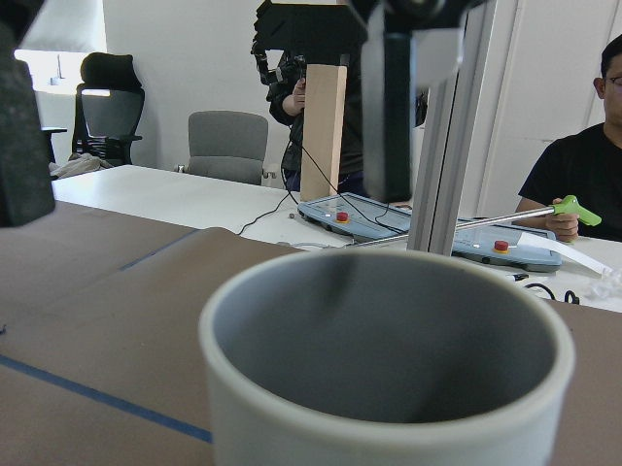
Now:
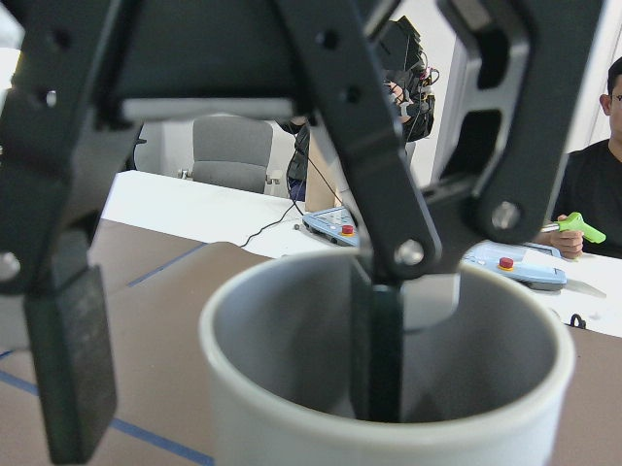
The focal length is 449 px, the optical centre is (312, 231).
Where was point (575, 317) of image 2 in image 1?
[569, 294]
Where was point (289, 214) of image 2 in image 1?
[283, 203]
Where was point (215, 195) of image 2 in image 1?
[210, 187]
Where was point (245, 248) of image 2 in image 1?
[240, 235]
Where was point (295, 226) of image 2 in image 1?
[290, 215]
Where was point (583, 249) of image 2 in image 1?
[579, 232]
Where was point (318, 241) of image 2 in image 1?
[313, 229]
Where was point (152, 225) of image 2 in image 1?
[146, 216]
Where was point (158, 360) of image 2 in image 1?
[149, 339]
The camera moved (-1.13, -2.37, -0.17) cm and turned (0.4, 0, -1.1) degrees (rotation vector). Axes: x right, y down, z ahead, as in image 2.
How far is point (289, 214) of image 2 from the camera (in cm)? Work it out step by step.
Match in image 1: (283, 203)
Lens distortion: small
Corrected for the turn = (283, 203) rotated by (-0.4, 0, 1.1) degrees = (284, 206)
Parallax in y = 206 - 214 = -8 px, too small to triangulate
Depth by eye ≈ 132.6 cm
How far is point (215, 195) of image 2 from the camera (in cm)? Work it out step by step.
Match in image 1: (210, 187)
Lens distortion: small
Corrected for the turn = (210, 187) rotated by (-0.4, 0, 1.1) degrees = (211, 188)
Parallax in y = 188 - 195 = -7 px, too small to triangulate
Depth by eye ≈ 146.3 cm
